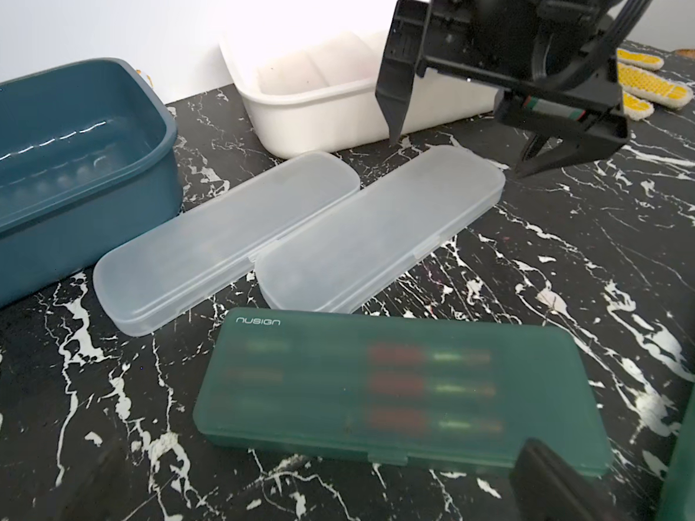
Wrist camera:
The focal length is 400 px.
Determine whether the point at (655, 411) is positioned at a distance of less than 40 centimetres from the camera. Yes or no? Yes.
Let me check the distance from the point at (469, 317) to the point at (98, 311). ~25.6 centimetres
I'm wondering how far the point at (82, 157) is from the point at (681, 277). Somewhere around 53.0 centimetres.
Can you tell if the point at (98, 311) is closer to the camera than the point at (118, 35)? Yes or no? Yes.
Nearer to camera: the point at (82, 157), or the point at (681, 277)? Looks like the point at (681, 277).
The point at (469, 317) and the point at (123, 92): which is further from the camera? Looks like the point at (123, 92).
